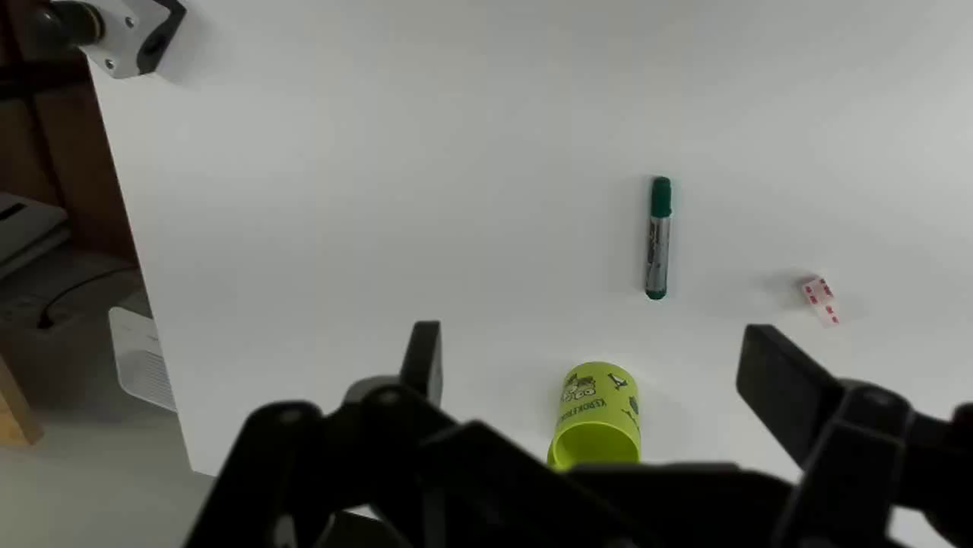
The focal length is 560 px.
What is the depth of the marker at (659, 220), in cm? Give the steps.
Real span ≈ 11.9 cm
Edge pixels: (655, 299), (662, 176)
Span in pixels = √((662 - 655)² + (299 - 176)²) = 123 px
Depth = focal length × real span / span in pixels = 560 × 11.9 / 123 = 54.2 cm
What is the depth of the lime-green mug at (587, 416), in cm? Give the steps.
Real span ≈ 8.0 cm
Edge pixels: (558, 416), (638, 416)
Span in pixels = 638 - 558 = 80 px
Depth = focal length × real span / span in pixels = 560 × 8.0 / 80 = 56.0 cm
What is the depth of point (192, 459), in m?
0.857
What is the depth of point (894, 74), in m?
0.425
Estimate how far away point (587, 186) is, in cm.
51.8
